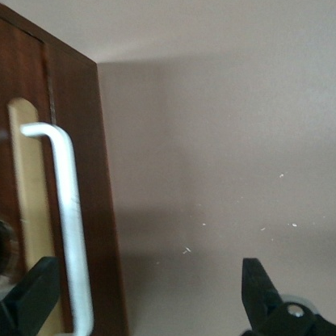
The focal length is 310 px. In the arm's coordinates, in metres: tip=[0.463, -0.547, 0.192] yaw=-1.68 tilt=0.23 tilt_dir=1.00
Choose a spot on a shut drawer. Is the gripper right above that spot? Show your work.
Shut drawer: at (6, 145)
Spot straight below the gripper: (198, 211)
Error right in the image ≈ -0.105 m
Error up in the image ≈ 0.072 m
Image right, in the arm's axes = (cos(yaw), sin(yaw)) = (cos(-1.68), sin(-1.68)) = (-0.109, -0.994)
Image up, in the arm's axes = (-sin(yaw), cos(yaw)) = (0.994, -0.109)
Move = error right * image right + error up * image up = -0.105 * (-0.109, -0.994) + 0.072 * (0.994, -0.109) = (0.083, 0.097) m
Goal = tip + move = (0.463, -0.547) + (0.083, 0.097) = (0.546, -0.450) m
Distance to move = sqrt(0.083^2 + 0.097^2) = 0.128 m
Lined up (within 0.02 m)? 0.128 >= 0.02, so no
